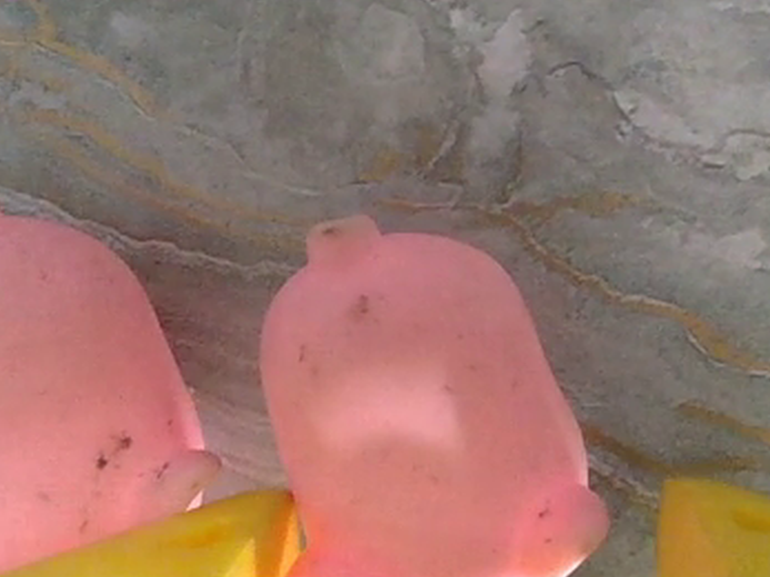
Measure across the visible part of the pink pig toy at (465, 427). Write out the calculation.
Real size ≈ 3.0 cm
Endpoints: (276, 436), (576, 422)
Size in the image = √((576 - 276)² + (436 - 422)²) = 300 px
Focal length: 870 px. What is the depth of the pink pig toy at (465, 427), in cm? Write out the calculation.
Depth = focal length × real size / size in the image = 870 × 3.0 / 300 = 8.7 cm
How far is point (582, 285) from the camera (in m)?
0.10
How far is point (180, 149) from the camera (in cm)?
10.6
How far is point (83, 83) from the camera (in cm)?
10.6
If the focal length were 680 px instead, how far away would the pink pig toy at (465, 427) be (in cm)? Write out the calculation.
Depth = focal length × real size / size in the image = 680 × 3.0 / 300 = 6.8 cm
